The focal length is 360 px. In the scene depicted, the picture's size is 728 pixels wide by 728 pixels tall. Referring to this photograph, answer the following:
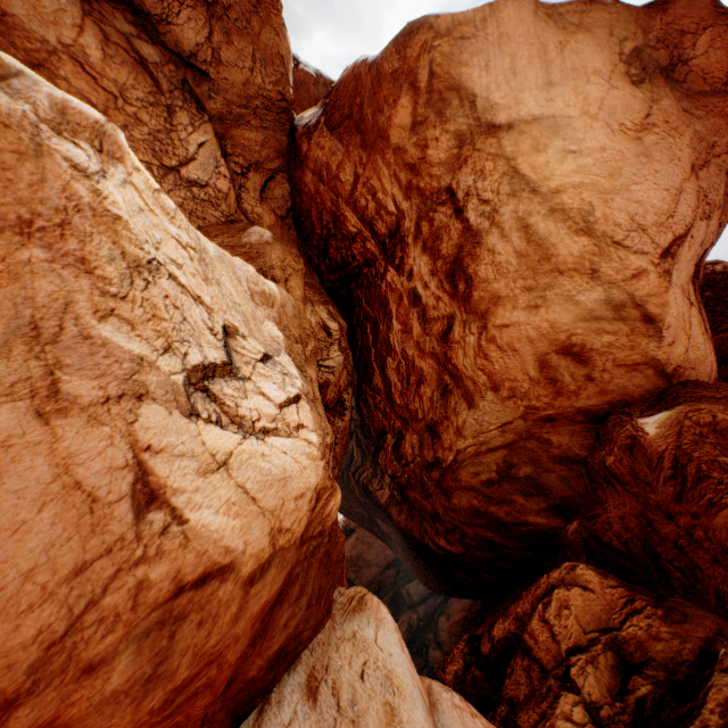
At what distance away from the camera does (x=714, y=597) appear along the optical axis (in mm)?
10156

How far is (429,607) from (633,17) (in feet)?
101

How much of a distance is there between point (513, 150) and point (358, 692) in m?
14.1

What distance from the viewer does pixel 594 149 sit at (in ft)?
37.1

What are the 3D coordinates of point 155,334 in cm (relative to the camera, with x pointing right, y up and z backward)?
(-289, 40, -504)

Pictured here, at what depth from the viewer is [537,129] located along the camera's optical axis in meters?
11.4

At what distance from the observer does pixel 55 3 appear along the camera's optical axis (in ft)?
35.7

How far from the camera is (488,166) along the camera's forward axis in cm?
1186

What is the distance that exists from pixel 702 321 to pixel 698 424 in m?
6.18

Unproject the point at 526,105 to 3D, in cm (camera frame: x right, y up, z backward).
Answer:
(509, 813, -1144)

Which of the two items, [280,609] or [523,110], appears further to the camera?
[523,110]

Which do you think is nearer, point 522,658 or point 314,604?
point 314,604

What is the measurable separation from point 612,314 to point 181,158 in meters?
16.3

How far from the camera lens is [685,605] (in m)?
10.1

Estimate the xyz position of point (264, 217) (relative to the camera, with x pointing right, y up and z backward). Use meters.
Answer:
(-4.80, 7.05, -17.55)

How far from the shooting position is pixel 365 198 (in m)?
16.2

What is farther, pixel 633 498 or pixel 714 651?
pixel 633 498

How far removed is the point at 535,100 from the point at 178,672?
15.9 m

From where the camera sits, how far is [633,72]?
1233 centimetres

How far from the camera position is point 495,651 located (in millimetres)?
11062

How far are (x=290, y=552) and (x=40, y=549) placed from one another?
3.33m

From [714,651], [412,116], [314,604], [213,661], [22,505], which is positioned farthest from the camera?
[412,116]

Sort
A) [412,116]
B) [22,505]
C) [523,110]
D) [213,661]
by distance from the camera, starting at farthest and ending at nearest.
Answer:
[412,116]
[523,110]
[213,661]
[22,505]
